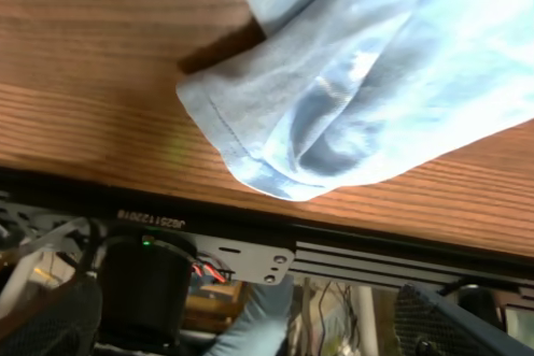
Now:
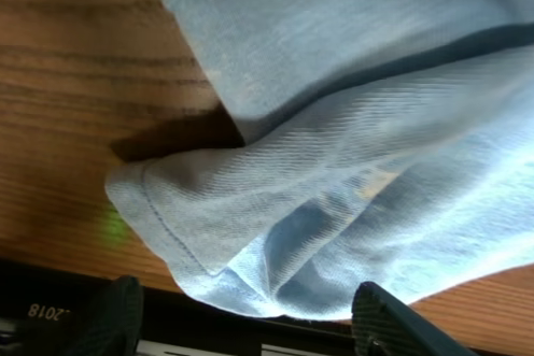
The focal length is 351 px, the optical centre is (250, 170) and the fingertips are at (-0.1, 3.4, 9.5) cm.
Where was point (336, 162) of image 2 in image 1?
[327, 40]
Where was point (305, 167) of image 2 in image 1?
[307, 46]
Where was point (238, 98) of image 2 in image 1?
[262, 5]
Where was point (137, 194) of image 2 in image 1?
[198, 90]
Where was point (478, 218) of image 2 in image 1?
[442, 90]
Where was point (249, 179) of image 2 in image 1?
[273, 61]
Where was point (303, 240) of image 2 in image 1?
[315, 117]
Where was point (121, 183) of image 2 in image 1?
[187, 84]
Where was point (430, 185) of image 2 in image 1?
[400, 63]
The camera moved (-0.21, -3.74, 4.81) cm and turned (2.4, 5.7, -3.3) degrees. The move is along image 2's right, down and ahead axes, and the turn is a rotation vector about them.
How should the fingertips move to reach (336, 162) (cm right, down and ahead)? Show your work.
In image 1: (327, 40)
Lens distortion: small
Corrected for the turn = (327, 40) rotated by (-2.4, -5.7, 3.3) degrees = (297, 62)
Parallax in y = 62 - 162 = -100 px
Pixels from centre = 62 - 170 = -108 px
Depth = (focal length * move down - pixels from centre * move ahead) / parallax = (351 * (-3.74) - (-108) * 4.81) / (-100) = (-1312.74 - (-519.48)) / (-100) = -793.26 / (-100) = 7.9 cm
Right of the camera = (x - centre x) * depth / focal length = (336 - 250) * 7.9 / 351 = 1.9 cm
Down from the camera = (y - centre y) * depth / focal length = (162 - 170) * 7.9 / 351 = -0.2 cm
From the fingertips = (right, down, depth) - fingertips = (1.9, -0.2, 7.9) - (-0.1, 3.4, 9.5) = (2.0, -3.6, -1.6) cm
Between the fingers? no
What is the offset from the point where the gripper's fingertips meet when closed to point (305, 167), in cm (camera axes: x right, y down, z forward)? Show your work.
In image 1: (307, 46)
Lens distortion: small
Corrected for the turn = (307, 46) rotated by (-2.4, -5.7, 3.3) degrees = (278, 66)
Parallax in y = 66 - 167 = -101 px
Pixels from centre = 66 - 170 = -104 px
Depth = (focal length * move down - pixels from centre * move ahead) / parallax = (351 * (-3.74) - (-104) * 4.81) / (-101) = (-1312.74 - (-500.24)) / (-101) = -812.5 / (-101) = 8.0 cm
Right of the camera = (x - centre x) * depth / focal length = (305 - 250) * 8.0 / 351 = 1.3 cm
Down from the camera = (y - centre y) * depth / focal length = (167 - 170) * 8.0 / 351 = -0.1 cm
From the fingertips = (right, down, depth) - fingertips = (1.3, -0.1, 8.0) - (-0.1, 3.4, 9.5) = (1.4, -3.5, -1.5) cm
Between the fingers? no
